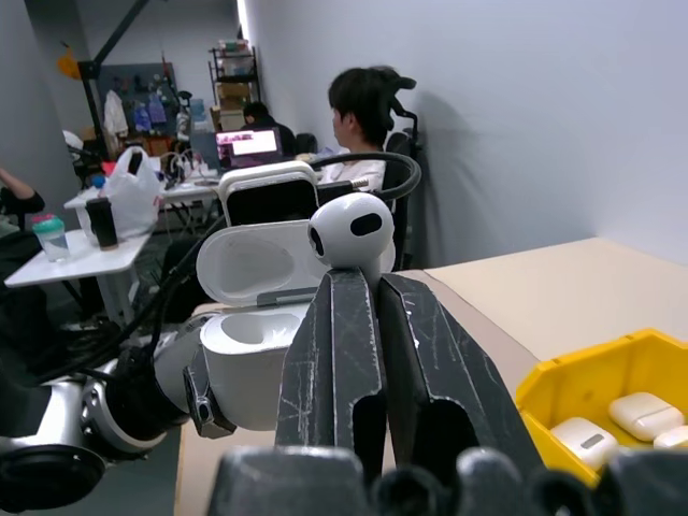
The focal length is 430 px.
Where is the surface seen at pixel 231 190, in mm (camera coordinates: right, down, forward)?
(-49, -31, 195)

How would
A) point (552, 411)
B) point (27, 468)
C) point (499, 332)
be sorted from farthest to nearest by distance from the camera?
1. point (499, 332)
2. point (552, 411)
3. point (27, 468)

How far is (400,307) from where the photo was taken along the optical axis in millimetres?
76

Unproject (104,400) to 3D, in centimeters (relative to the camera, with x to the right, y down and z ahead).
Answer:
(-15.6, 9.4, 28.0)

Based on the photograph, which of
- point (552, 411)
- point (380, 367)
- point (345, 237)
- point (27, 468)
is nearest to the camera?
point (380, 367)

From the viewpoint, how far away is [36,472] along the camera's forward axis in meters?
0.262

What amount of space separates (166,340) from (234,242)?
0.155 metres

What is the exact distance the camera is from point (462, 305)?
0.627 meters

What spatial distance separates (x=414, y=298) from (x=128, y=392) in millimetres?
263

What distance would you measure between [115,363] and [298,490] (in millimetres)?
290

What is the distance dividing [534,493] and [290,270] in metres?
0.129

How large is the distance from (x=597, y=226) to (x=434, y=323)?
2.887ft

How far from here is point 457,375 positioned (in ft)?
0.204

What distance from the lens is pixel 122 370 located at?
280 millimetres

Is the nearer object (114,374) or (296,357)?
(296,357)

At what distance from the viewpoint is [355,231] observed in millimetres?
93

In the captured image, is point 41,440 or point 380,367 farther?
point 41,440

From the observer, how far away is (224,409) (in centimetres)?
15.8

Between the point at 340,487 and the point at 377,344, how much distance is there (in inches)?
0.92

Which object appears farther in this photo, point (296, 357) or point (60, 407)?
point (60, 407)

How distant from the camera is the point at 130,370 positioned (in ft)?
0.910

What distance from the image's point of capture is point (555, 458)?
1.025ft

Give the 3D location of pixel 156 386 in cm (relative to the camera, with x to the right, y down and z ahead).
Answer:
(-11.9, 8.3, 27.5)
